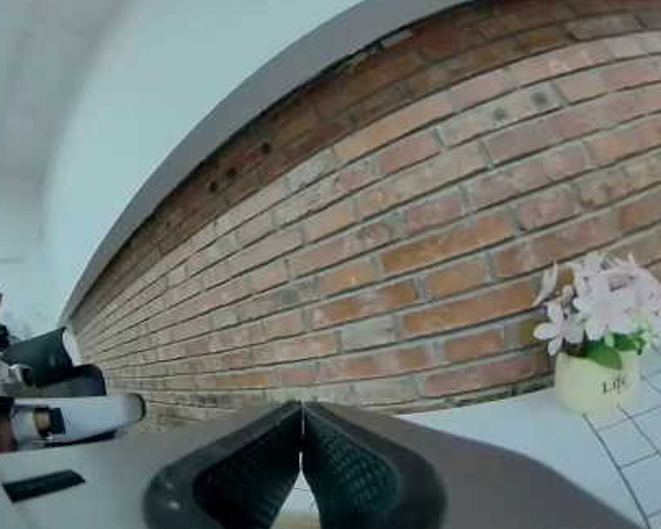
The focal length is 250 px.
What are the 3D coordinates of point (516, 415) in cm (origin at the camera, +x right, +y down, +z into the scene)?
(28.2, 21.3, 28.8)

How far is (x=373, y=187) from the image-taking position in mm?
455

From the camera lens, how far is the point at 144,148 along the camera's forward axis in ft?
1.79

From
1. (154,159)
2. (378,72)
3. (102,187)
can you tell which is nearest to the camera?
(378,72)

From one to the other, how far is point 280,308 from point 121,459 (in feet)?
1.67

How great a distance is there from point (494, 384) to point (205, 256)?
73.6cm

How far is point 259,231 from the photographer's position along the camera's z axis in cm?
56.3

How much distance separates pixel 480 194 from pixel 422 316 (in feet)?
0.75

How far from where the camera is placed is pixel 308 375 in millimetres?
514

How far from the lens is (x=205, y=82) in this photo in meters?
0.44

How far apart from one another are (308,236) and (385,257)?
6.43 inches

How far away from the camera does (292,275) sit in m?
0.53

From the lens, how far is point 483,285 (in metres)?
0.38

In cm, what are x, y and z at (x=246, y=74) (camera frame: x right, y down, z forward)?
(-14.8, -36.3, 39.3)

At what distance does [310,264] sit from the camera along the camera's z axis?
0.51 m

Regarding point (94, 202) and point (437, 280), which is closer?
point (437, 280)

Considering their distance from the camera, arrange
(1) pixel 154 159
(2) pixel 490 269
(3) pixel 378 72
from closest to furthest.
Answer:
(2) pixel 490 269 < (3) pixel 378 72 < (1) pixel 154 159

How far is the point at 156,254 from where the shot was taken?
29.87 inches

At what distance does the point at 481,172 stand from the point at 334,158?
271 mm

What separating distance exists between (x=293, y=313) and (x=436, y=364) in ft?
1.00

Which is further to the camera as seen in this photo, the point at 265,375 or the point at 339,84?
the point at 265,375

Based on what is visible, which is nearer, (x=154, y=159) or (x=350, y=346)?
(x=350, y=346)

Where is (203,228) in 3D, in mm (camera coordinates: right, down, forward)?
(-357, -108, 645)
